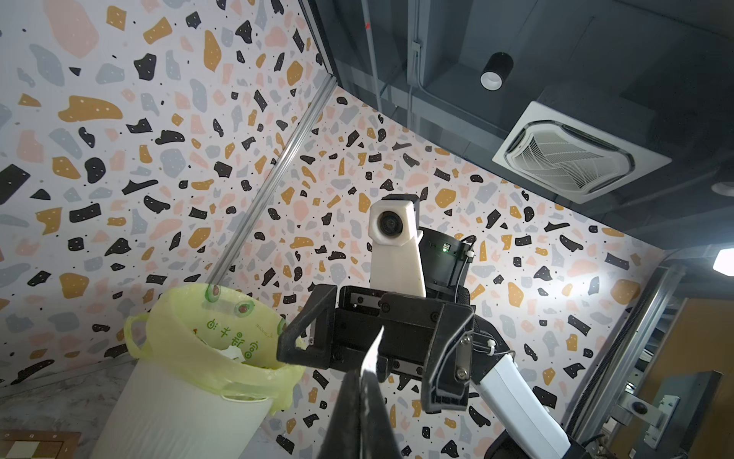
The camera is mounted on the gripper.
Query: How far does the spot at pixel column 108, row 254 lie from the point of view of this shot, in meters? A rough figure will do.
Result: about 0.51 meters
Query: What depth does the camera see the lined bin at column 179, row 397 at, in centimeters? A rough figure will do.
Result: about 37 centimeters
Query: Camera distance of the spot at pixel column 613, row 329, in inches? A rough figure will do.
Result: about 25 inches
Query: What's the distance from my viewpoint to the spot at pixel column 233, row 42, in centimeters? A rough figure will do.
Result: about 53 centimeters
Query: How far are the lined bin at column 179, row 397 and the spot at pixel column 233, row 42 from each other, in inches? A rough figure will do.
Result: about 24 inches
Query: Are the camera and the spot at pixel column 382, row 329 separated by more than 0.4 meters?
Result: no
